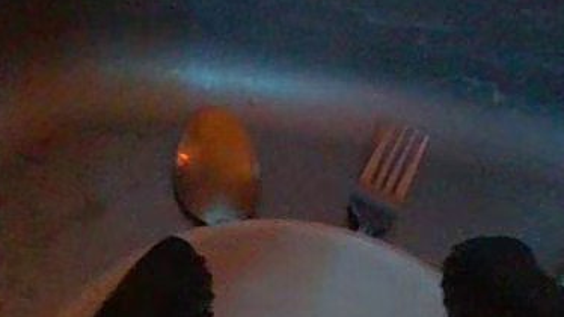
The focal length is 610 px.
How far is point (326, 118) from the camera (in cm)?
30.4
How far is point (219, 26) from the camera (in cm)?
27.8
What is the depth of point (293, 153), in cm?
29.9
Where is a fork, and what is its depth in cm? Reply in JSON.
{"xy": [380, 195], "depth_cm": 29.8}
